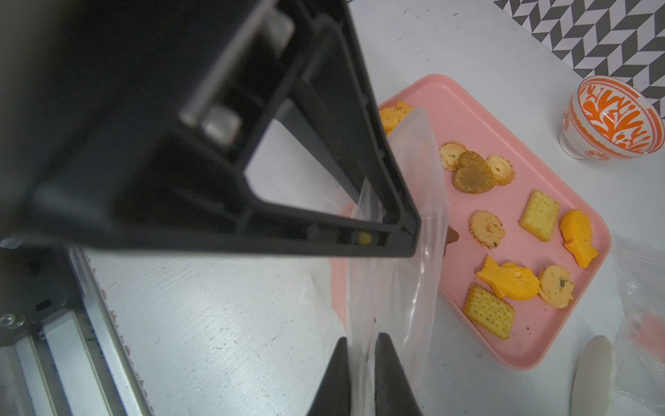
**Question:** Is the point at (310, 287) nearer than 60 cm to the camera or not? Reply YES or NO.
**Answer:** YES.

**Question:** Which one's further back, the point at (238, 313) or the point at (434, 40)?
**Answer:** point at (434, 40)

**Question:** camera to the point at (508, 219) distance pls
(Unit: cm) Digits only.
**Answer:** 29.2

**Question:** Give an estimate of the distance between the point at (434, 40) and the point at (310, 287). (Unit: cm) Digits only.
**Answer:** 43.5

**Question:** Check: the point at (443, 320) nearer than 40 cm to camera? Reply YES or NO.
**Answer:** YES.

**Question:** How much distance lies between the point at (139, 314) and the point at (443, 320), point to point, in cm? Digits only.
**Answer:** 28.6

